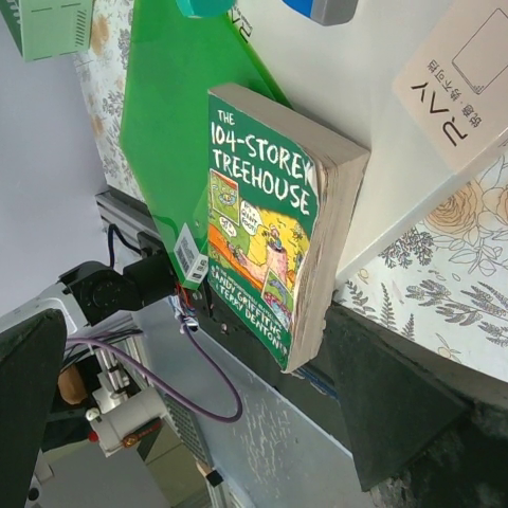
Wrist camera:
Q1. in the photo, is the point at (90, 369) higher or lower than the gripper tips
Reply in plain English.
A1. In the photo, the point at (90, 369) appears lower than the gripper tips.

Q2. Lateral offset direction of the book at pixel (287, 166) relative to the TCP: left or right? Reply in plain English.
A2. To line up with the book at pixel (287, 166), the gripper must shift right.

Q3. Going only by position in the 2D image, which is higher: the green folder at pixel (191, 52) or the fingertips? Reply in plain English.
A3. The green folder at pixel (191, 52) is higher in the 2D image.

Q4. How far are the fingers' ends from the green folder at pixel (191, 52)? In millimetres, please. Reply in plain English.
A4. The green folder at pixel (191, 52) is located 324 mm from the end effector's fingertips.

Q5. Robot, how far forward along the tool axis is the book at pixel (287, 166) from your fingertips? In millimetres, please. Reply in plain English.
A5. Depth-wise, along the approach, the book at pixel (287, 166) lies in front of the fingers by 147 mm.

